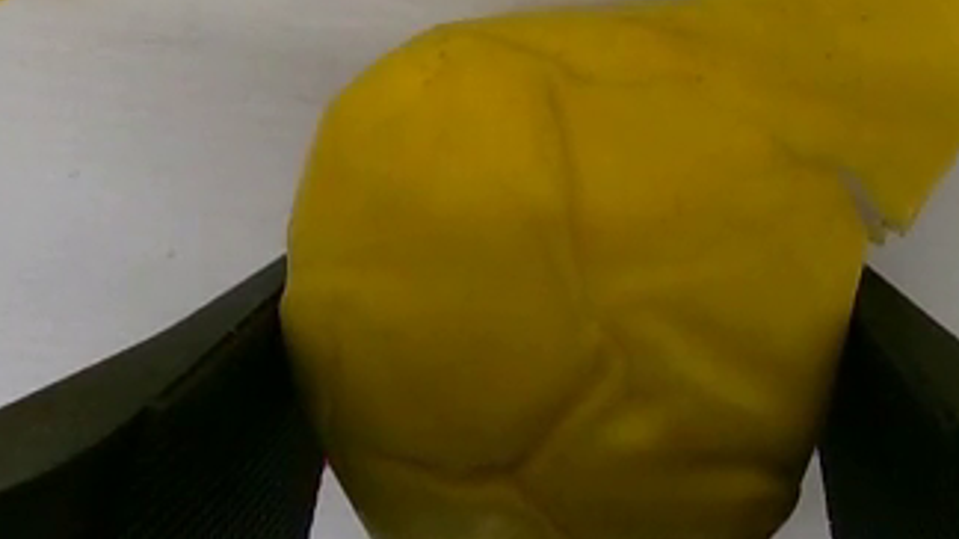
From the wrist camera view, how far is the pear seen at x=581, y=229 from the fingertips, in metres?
0.043 metres

